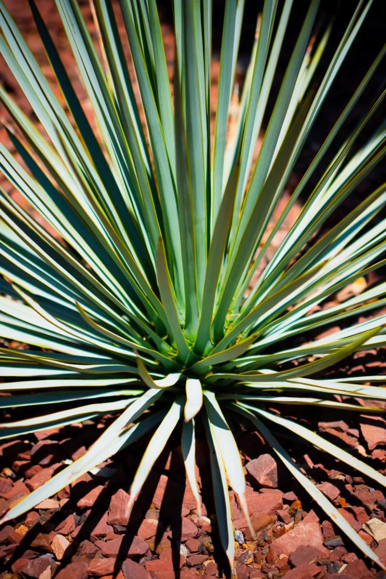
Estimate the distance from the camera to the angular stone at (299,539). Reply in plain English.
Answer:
Measured from the camera, the angular stone at (299,539) is 64.0 centimeters away.
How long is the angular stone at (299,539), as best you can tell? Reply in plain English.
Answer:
The maximum extent of the angular stone at (299,539) is roughly 5.0 centimeters.
